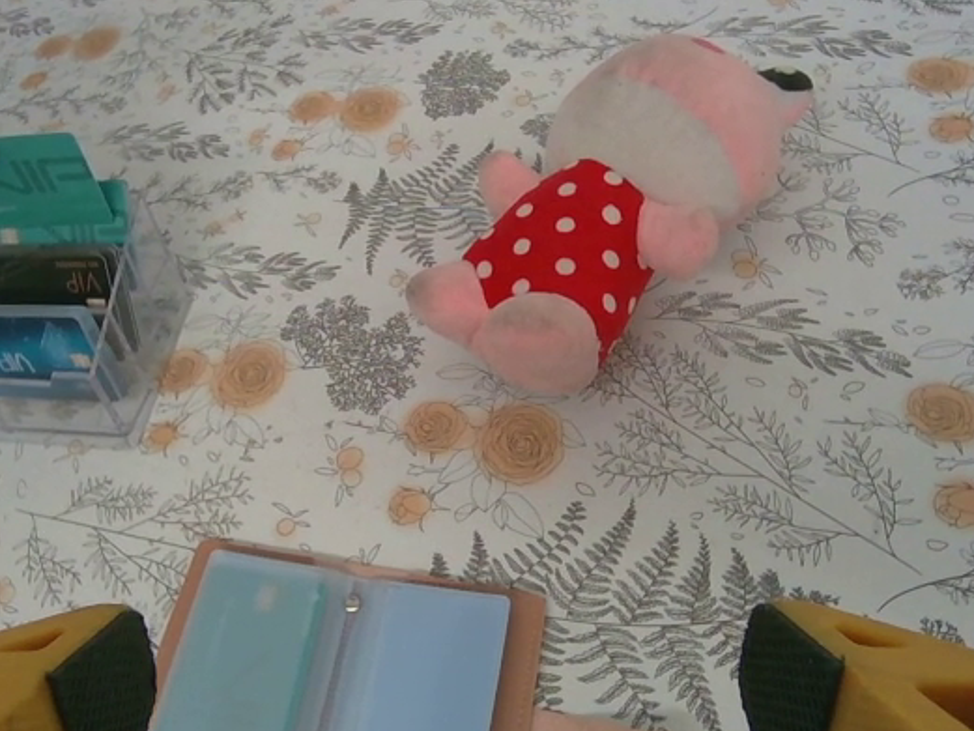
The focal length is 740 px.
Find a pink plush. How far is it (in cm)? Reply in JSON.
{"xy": [629, 206], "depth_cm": 30.7}
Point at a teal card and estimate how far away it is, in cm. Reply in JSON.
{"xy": [32, 178], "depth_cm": 35.4}
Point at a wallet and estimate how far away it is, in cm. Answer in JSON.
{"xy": [350, 700], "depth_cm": 28.7}
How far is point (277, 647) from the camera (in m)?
0.299
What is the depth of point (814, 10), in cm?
43.0
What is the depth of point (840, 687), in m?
0.072
